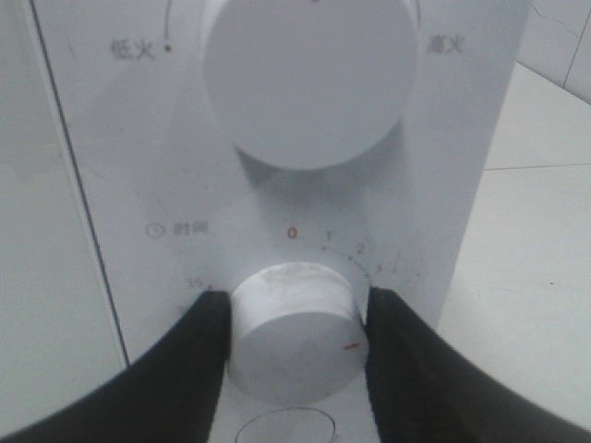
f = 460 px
> Quick one: pixel (540, 198) nearer the lens than the timer knob seen at (294, 318)? Yes or no?
No.
> Report the depth value at pixel (128, 294). Round it.
0.12 m.
> From the camera, how far is pixel (321, 383)? Round it.
0.12 m.
> Depth to pixel (288, 353), please. Round it.
0.11 m.
> How far into the scene is pixel (127, 256), counting from the camera? Round it.
0.11 m.
> Distance of pixel (542, 304) relative to pixel (321, 383)? Round it.
0.23 m.
